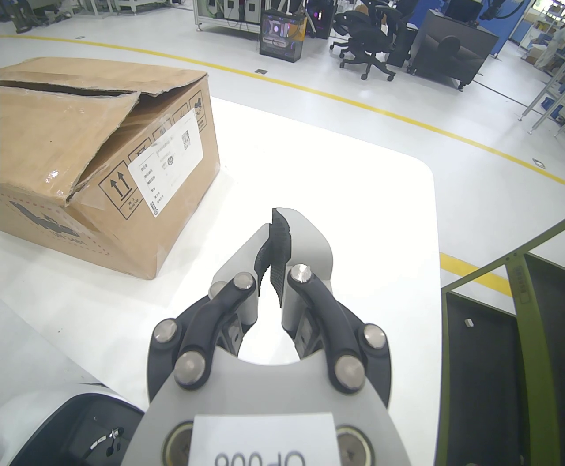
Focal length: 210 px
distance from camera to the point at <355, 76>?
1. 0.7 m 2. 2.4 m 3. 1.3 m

2.

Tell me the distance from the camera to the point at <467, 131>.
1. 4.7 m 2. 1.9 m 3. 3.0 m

2.

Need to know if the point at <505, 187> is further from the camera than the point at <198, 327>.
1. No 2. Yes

2.

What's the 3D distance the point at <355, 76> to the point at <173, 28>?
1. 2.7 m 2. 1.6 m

1.

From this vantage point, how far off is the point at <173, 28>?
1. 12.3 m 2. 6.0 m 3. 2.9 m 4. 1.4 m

3.

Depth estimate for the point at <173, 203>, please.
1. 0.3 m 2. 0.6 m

1.

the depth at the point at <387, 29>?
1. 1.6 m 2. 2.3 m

2.

